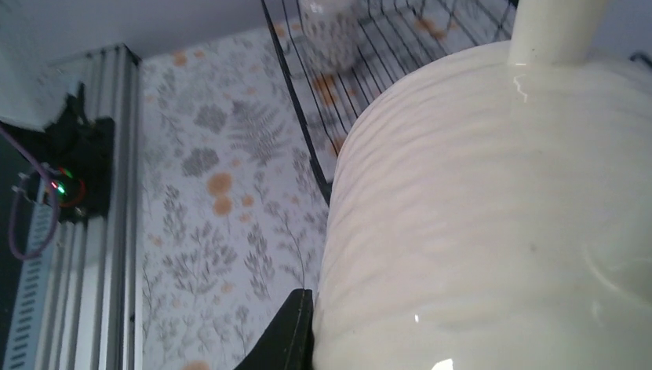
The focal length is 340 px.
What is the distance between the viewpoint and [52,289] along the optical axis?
17.97 inches

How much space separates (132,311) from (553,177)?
500 mm

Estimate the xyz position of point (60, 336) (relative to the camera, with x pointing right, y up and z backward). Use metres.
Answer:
(-0.337, -0.192, -0.424)

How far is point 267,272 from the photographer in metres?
0.440

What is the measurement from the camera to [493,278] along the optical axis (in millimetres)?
57

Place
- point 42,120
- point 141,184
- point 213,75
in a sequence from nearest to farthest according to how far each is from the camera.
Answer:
point 42,120, point 141,184, point 213,75

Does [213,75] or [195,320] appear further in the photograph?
[213,75]

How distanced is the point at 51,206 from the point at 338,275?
0.600 metres

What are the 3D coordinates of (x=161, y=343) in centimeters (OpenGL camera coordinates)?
(-20.2, -19.4, -41.0)

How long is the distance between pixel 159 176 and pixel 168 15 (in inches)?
14.60

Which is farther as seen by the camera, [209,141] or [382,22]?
[382,22]

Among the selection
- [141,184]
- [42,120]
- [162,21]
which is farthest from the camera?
[162,21]

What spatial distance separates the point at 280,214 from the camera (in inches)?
18.85

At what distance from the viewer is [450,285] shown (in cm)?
5.8

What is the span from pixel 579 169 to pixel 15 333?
0.611 m

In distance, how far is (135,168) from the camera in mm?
551

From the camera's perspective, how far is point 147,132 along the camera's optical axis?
0.587 m

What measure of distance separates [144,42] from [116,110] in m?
0.201

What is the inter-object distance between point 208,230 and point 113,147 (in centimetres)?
24.9

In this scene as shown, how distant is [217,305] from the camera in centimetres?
42.5

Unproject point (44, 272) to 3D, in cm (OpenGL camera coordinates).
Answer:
(-39.5, -12.2, -47.1)

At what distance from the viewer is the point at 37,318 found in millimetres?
439

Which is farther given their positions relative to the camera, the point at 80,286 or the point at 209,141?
the point at 209,141
